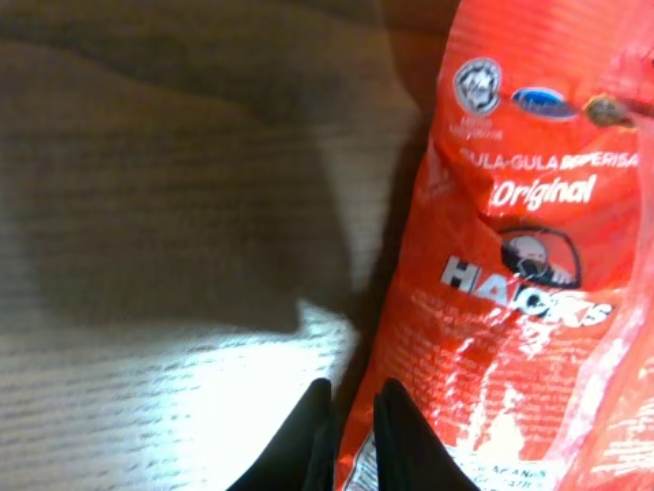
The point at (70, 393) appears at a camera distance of 3.9 in.
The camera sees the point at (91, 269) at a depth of 3.6 in.
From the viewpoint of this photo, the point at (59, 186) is 3.4 in away.
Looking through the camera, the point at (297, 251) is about 4.0 in away.
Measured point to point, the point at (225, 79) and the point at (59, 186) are 1.5 in apart.
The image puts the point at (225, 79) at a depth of 3.4 in.
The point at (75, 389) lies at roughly 3.9 in from the camera.
